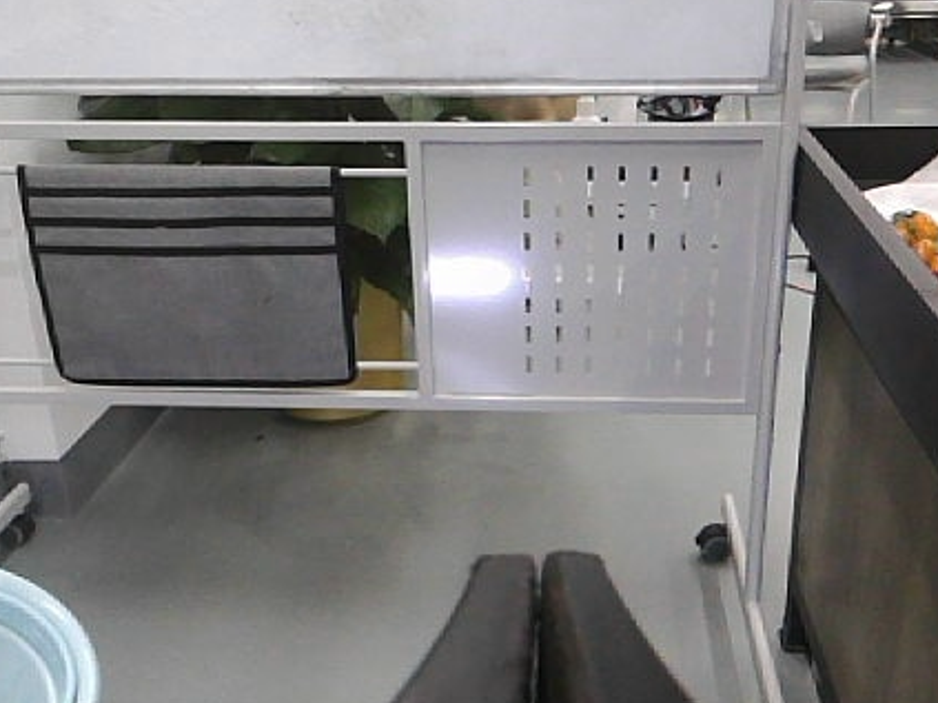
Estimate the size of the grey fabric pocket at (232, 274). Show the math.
Real span ~ 39.5 cm
Edge pixels: (36, 274), (342, 274)
Apparent span = 342 - 36 = 306 px
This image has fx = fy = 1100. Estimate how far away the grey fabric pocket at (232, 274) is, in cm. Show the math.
Distance = focal length * real span / apparent span = 1100 * 39.5 / 306 = 142.0 cm
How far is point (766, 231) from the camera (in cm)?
134.4
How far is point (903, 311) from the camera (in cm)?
88.5
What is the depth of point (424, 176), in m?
1.352
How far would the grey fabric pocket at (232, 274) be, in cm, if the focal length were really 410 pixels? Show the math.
Distance = focal length * real span / apparent span = 410 * 39.5 / 306 = 52.9 cm
